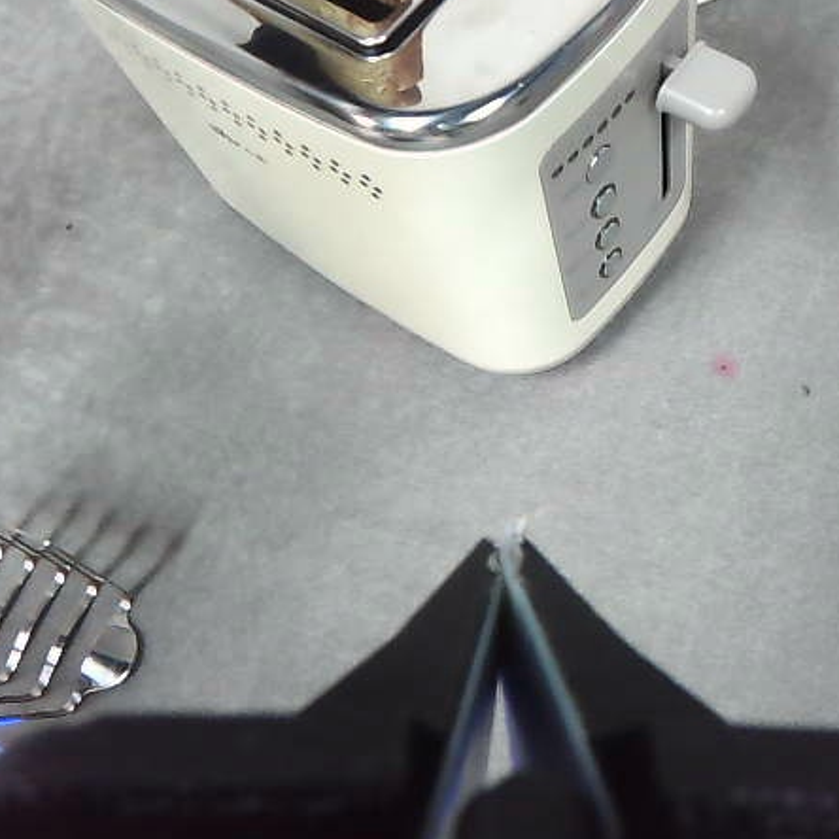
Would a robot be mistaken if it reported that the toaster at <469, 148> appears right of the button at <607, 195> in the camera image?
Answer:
Yes.
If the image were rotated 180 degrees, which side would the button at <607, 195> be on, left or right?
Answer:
Left.
